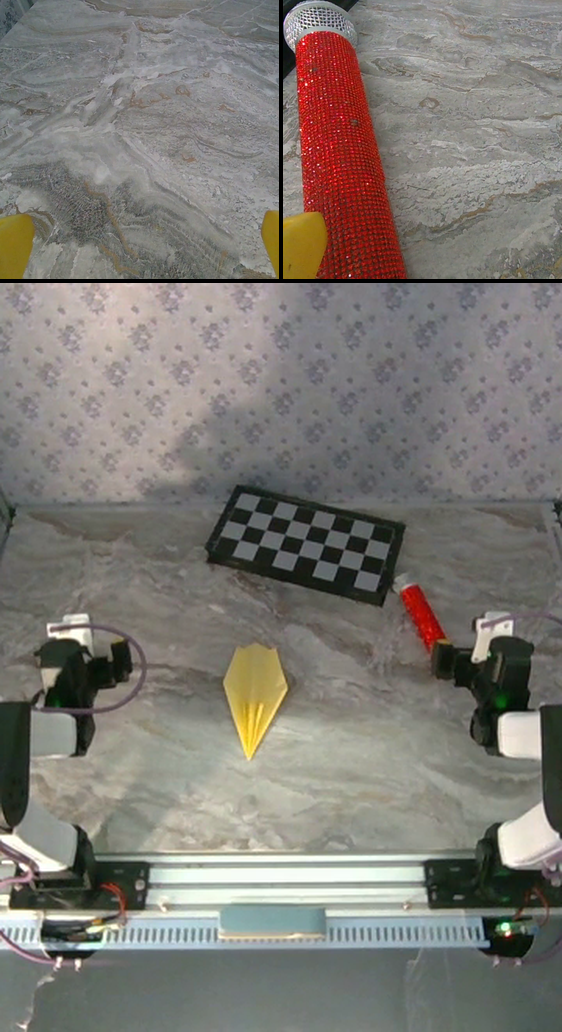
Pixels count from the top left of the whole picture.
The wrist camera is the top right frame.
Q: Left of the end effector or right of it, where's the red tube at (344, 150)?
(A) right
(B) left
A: B
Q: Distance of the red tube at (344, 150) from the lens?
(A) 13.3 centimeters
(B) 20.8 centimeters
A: A
